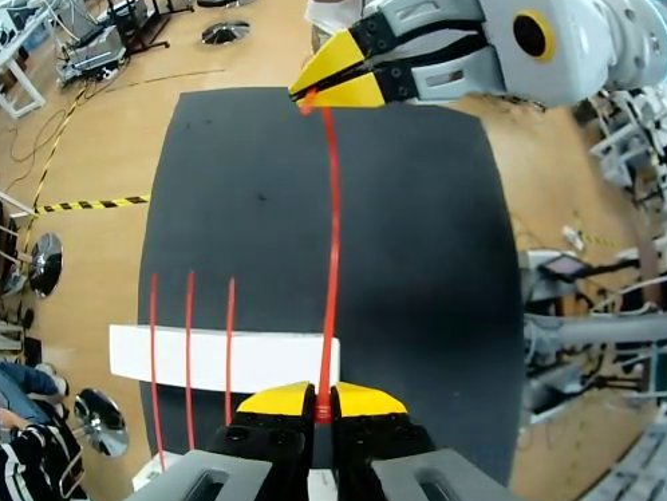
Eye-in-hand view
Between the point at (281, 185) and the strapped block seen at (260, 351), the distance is 27.1 centimetres.
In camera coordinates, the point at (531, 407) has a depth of 85.5 centimetres.
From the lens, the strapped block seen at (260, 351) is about 28.0 centimetres away.
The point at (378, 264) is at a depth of 44.1 centimetres.
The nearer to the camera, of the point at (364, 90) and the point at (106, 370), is the point at (364, 90).
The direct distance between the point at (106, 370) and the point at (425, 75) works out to 154.1 centimetres.
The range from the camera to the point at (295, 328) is 39.6 centimetres.
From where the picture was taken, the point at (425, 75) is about 13.3 centimetres away.
